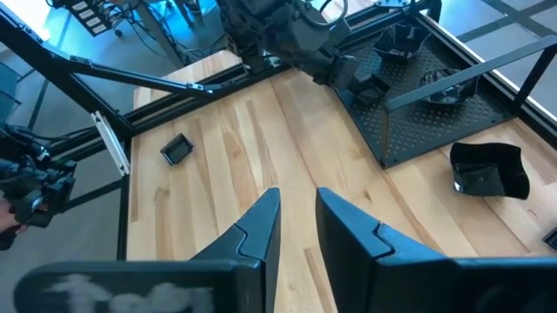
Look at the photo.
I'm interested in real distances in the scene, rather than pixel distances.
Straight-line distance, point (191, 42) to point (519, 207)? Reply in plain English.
roughly 247.9 cm
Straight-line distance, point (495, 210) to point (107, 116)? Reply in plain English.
roughly 75.2 cm
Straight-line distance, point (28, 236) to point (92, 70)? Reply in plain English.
roughly 189.4 cm
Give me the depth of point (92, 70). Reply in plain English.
Its depth is about 54.7 cm.
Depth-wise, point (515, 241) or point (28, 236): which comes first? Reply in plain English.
Point (515, 241) is the nearer one.
